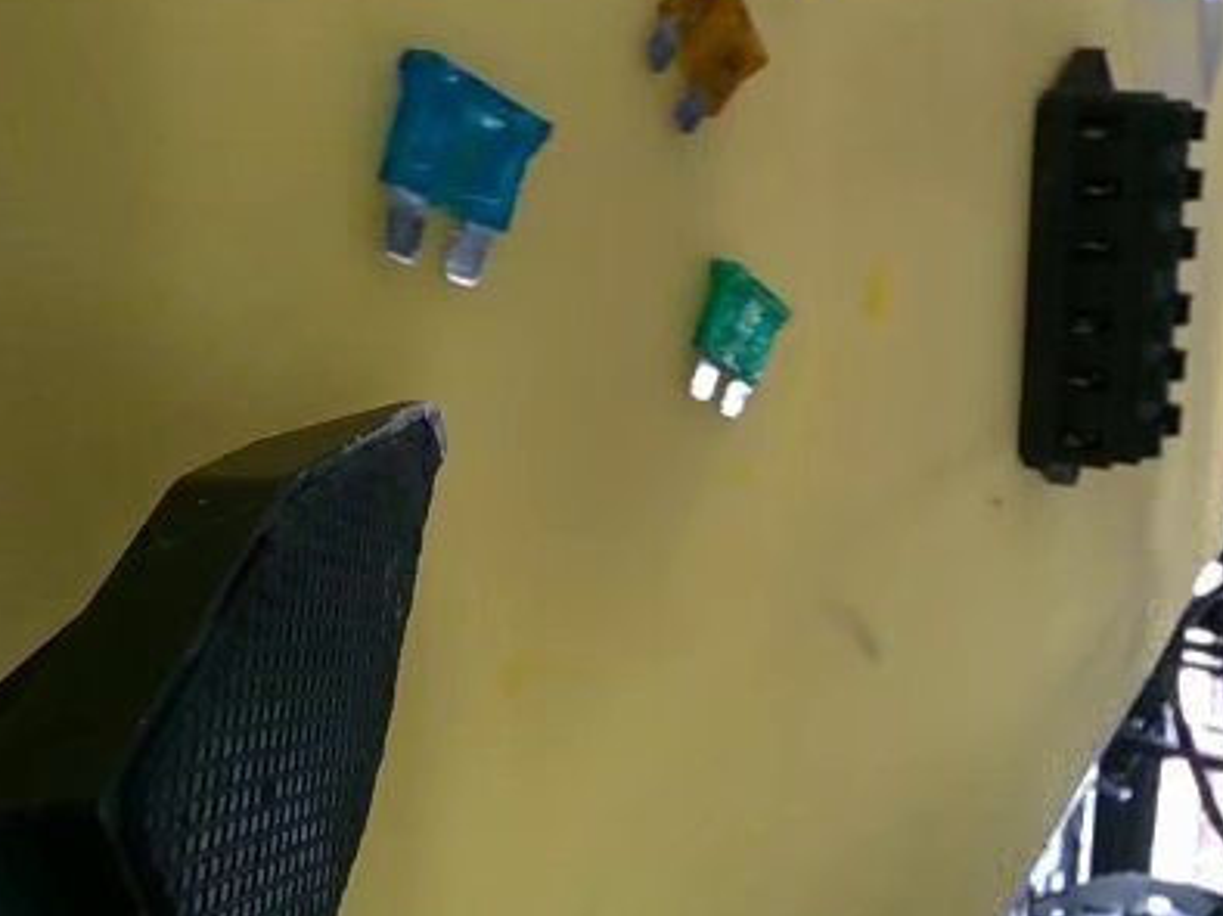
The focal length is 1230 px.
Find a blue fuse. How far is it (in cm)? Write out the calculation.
Location: (457, 144)
Opposite edges: (403, 262), (480, 82)
Apparent size = √((480 − 403)² + (262 − 82)²) = 196 px
Actual size ≈ 1.9 cm
Depth = focal length × actual size ÷ apparent size = 1230 × 1.9 ÷ 196 = 11.9 cm
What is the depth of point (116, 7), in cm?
8.5
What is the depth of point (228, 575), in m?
0.070
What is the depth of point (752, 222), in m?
0.168
